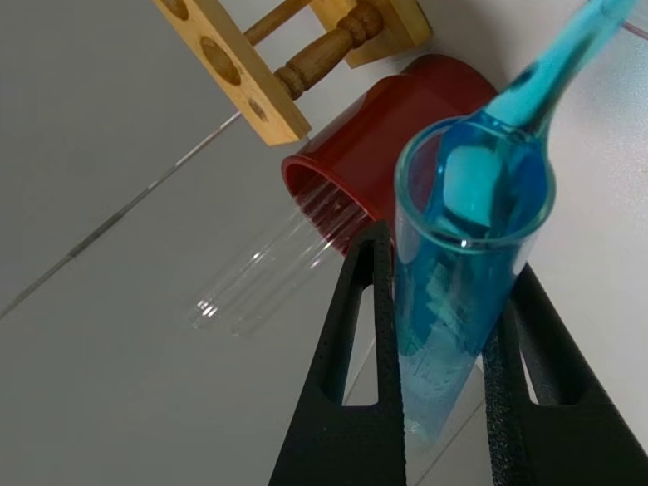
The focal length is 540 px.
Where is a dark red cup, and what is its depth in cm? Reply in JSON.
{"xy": [439, 90], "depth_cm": 23.9}
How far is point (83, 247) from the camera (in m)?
0.377
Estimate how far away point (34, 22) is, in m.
0.339
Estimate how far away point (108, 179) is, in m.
0.377
